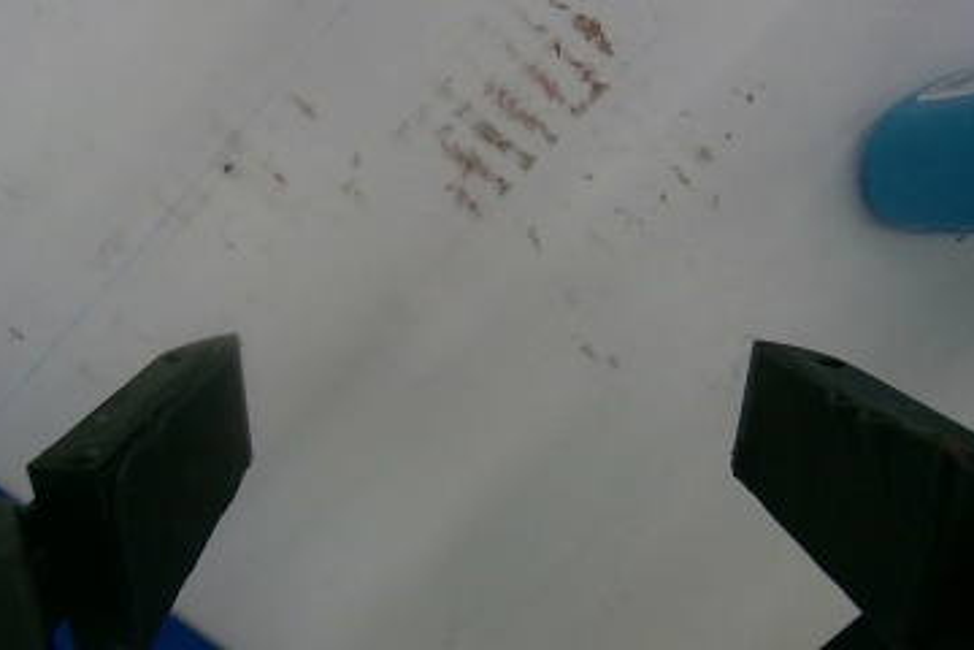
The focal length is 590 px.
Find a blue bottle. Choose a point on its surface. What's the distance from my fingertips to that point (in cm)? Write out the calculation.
Where the fingertips would meet: at (480, 364), depth ≈ 11.4 cm
Blue bottle: at (934, 150), depth ≈ 16.7 cm
Forward = object depth − fingertip depth = 16.7 − 11.4 = 5.3 cm
Right of the fingertips ≈ 13.5 cm
Down from the fingertips ≈ -5.8 cm
Straight-line distance = √(forward² + right² + down²) = √(5.3² + 13.5² + (-5.8)²) = 15.6 cm
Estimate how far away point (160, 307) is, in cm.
20.1
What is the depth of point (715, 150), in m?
0.195
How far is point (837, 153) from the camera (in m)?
0.197
